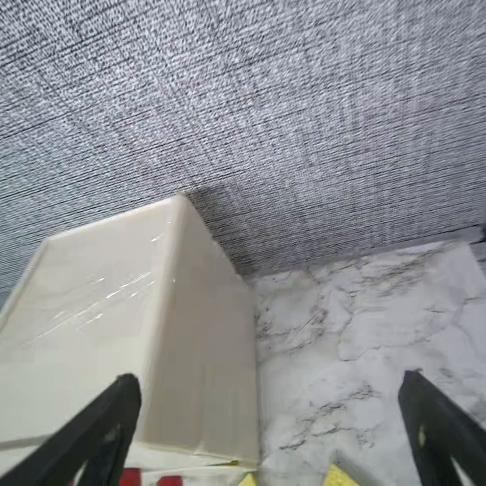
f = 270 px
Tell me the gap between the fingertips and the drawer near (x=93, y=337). about 18.4 centimetres
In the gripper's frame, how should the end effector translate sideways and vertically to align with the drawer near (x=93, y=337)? left by 14.0 centimetres; down by 7.4 centimetres
